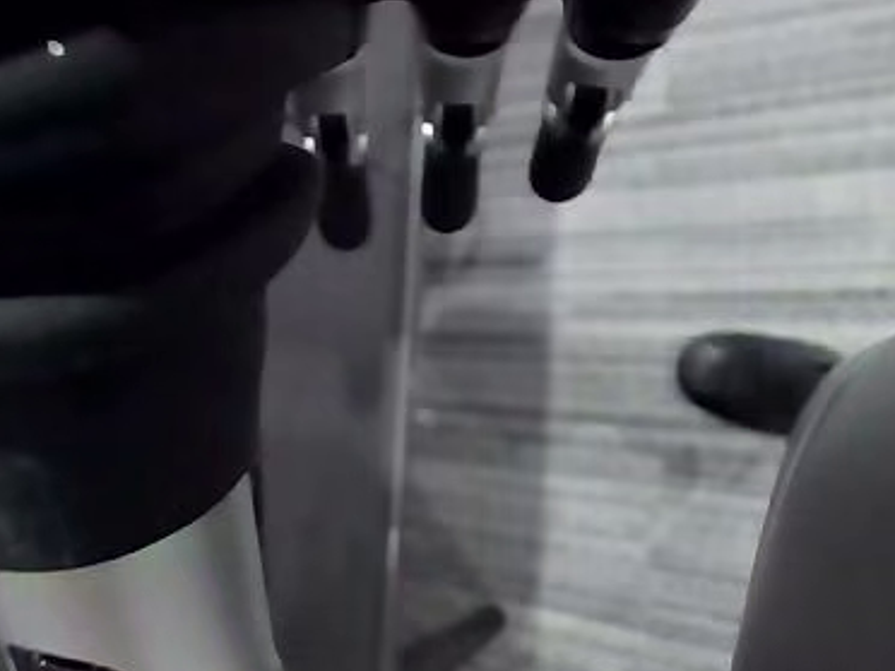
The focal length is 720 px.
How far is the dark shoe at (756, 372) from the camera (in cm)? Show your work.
Real size ≈ 6.9 cm
Edges: (746, 426), (764, 334)
Size in the image = sqrt((764 - 746)^2 + (426 - 334)^2) = 94 px
Depth = focal length * real size / size in the image = 720 * 6.9 / 94 = 52.9 cm
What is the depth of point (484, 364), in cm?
64.7
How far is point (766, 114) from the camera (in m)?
0.548
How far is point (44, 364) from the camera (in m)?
0.066
